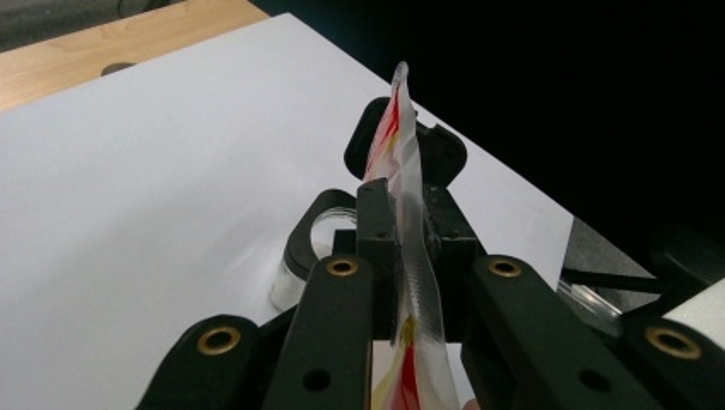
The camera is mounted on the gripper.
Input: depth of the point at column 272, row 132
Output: 15.7 in.
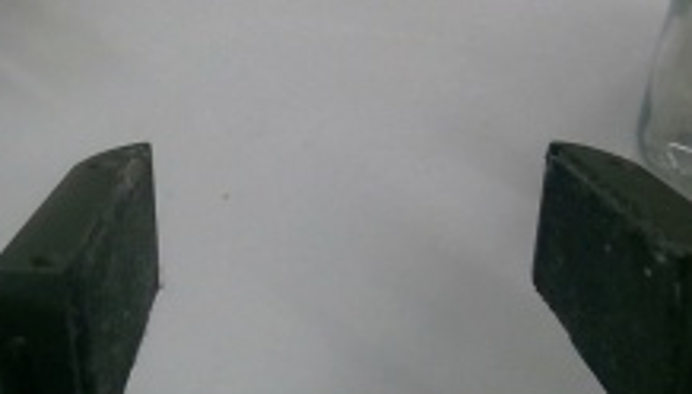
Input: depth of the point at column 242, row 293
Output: 7.7 in.
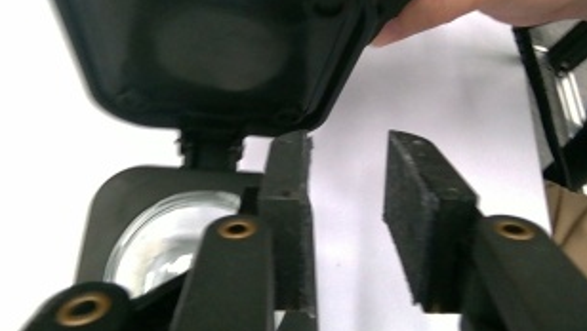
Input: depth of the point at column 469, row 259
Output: 3.0 in.
